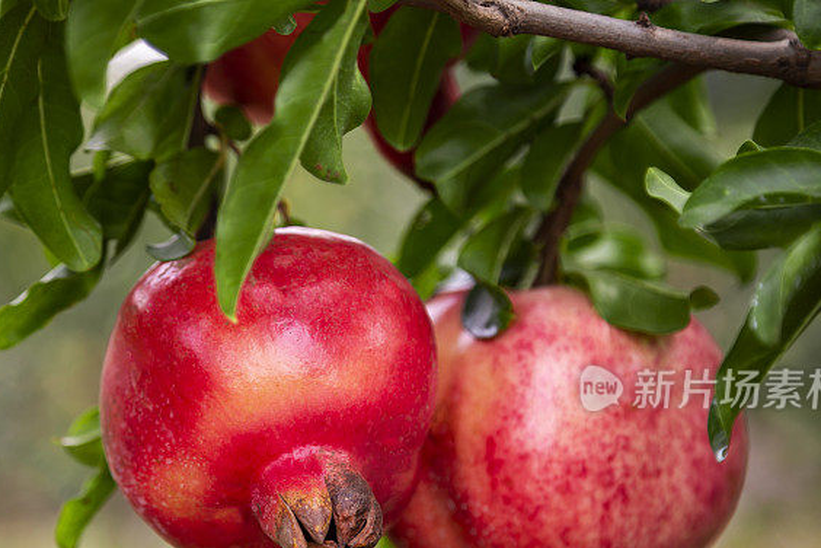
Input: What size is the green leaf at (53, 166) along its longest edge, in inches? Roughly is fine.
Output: That's around 2 inches.
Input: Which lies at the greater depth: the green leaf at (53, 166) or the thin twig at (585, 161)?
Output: the thin twig
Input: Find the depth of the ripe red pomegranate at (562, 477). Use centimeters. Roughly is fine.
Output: 40 centimeters, roughly.
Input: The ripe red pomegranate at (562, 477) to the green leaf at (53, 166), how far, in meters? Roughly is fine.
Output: Around 0.15 meters, point to point.
